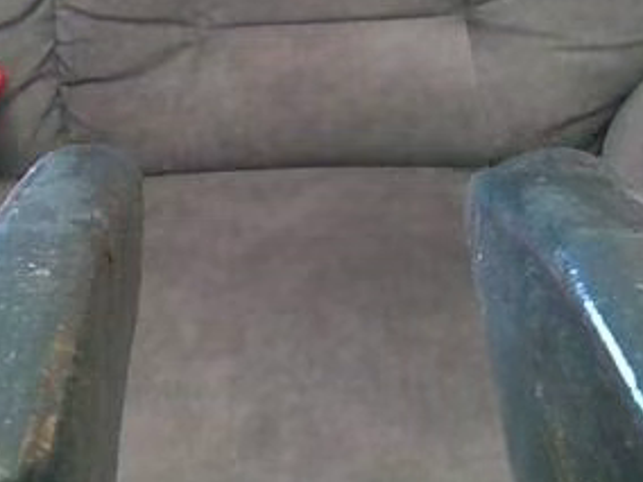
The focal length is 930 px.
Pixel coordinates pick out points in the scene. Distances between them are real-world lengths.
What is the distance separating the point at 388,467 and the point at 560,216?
430mm

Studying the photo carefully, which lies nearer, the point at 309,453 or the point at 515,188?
the point at 515,188

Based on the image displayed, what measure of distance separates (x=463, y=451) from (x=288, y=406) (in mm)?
99

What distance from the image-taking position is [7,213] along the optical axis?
0.079 meters

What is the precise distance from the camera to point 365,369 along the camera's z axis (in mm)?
546

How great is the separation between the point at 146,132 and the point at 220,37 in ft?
0.367

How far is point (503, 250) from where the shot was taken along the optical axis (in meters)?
0.089

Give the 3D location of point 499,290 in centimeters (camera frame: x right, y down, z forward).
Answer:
(1.7, 0.5, 9.3)

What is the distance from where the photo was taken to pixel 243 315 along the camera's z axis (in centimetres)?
59.5

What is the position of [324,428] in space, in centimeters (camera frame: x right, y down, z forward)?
(0.0, 10.1, 51.6)

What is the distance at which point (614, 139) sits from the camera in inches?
28.26

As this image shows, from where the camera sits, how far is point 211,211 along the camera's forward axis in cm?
72.1

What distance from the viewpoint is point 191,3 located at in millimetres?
767

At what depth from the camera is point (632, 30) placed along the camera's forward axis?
70.5 cm

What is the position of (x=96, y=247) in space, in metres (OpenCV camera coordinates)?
(-0.018, 0.001, 0.073)

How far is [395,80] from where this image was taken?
743mm

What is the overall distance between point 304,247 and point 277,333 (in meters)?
0.096

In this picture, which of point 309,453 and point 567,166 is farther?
point 309,453

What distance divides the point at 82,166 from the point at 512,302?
0.044m

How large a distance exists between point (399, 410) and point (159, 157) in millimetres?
382
